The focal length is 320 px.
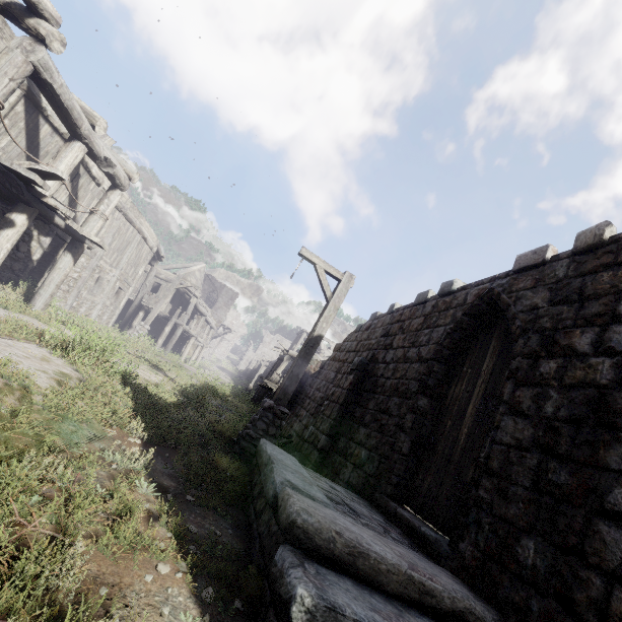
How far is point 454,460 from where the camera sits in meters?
5.18

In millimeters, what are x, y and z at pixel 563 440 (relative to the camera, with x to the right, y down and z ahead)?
(2737, 1411, 3564)

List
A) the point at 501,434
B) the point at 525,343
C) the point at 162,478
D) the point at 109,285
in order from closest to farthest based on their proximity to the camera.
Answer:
the point at 162,478, the point at 501,434, the point at 525,343, the point at 109,285

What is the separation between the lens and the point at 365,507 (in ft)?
16.8

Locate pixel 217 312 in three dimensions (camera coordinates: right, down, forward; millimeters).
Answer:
(-13491, 175, 46544)

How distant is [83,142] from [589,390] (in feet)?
36.7

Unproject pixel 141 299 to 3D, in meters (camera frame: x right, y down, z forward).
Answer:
(-11.12, -0.72, 21.09)

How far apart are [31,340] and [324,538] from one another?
5.97 metres

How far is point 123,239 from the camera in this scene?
16055 millimetres

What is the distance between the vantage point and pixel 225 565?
2.88 metres

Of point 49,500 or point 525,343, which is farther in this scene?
point 525,343

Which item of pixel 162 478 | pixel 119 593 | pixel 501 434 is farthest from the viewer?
pixel 501 434

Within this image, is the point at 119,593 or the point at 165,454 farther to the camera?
the point at 165,454

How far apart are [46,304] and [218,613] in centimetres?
1024

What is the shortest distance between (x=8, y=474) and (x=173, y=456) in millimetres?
2589

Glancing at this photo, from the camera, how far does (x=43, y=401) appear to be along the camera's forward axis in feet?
10.9

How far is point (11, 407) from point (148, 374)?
5.97 metres

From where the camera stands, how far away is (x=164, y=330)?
2273 cm

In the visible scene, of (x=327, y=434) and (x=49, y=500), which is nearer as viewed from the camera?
(x=49, y=500)

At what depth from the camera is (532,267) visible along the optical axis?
5.39 meters

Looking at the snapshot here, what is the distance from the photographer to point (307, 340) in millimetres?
7500

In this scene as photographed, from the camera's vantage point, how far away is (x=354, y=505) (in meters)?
4.73

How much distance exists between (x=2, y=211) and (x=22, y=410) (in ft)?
32.4
